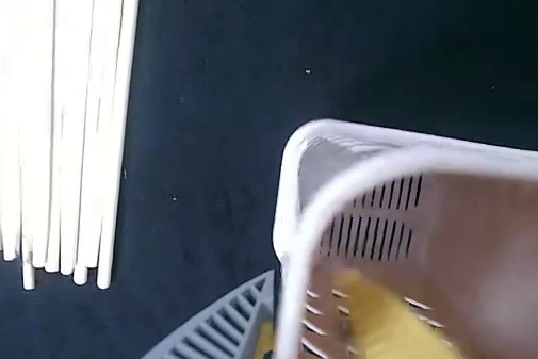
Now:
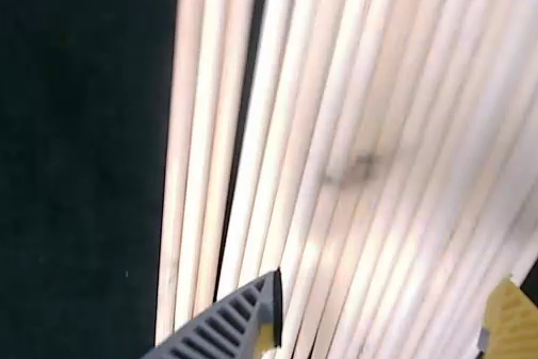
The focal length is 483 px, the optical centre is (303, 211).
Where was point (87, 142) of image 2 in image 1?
out of view
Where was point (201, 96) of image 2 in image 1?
out of view
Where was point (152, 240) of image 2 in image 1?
out of view
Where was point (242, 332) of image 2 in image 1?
on the gripper
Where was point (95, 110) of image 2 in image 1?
out of view
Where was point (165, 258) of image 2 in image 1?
out of view
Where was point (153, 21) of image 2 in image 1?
out of view
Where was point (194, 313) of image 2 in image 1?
out of view
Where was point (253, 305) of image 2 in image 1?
on the gripper
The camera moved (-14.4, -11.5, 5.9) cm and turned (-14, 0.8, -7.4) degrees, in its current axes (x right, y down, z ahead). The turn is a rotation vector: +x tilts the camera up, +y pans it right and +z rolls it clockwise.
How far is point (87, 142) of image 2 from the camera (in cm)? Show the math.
Same point in image 1: out of view, so can't triangulate
Depth by eye ≈ 12.9 cm
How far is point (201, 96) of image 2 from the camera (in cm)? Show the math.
Same point in image 1: out of view, so can't triangulate
Depth by eye ≈ 12.0 cm
